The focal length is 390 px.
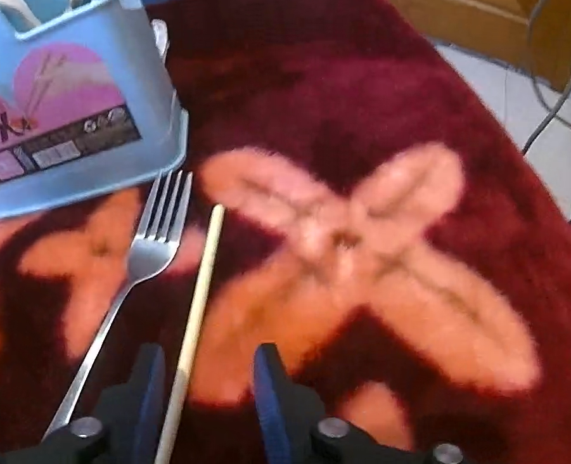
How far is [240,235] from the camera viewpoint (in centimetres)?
17.4

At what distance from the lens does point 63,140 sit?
17.2 cm

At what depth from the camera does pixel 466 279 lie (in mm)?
151

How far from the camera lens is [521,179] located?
0.19 m

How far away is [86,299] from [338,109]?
0.18 m

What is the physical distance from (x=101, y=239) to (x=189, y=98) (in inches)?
4.77

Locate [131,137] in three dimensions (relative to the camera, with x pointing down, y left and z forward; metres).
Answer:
(-0.050, 0.077, 0.185)

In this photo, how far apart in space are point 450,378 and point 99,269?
6.24 inches

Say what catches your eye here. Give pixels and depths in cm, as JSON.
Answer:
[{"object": "chopstick", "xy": [191, 324], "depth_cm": 14.2}, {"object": "cloth", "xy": [394, 102], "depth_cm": 22.9}, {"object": "box", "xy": [14, 102], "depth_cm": 14.5}, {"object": "fork", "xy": [141, 260], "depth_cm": 16.9}]

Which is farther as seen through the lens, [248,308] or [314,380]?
[248,308]

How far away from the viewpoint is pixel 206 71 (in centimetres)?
26.8

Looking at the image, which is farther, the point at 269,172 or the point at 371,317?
the point at 269,172

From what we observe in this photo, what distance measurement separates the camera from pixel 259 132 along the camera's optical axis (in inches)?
8.65

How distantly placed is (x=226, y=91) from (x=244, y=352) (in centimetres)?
17.9

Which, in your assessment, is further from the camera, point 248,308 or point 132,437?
point 248,308

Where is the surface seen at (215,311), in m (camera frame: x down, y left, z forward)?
(0.031, 0.027, 0.150)

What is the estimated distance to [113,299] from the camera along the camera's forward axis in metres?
0.16

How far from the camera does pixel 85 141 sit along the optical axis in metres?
0.18
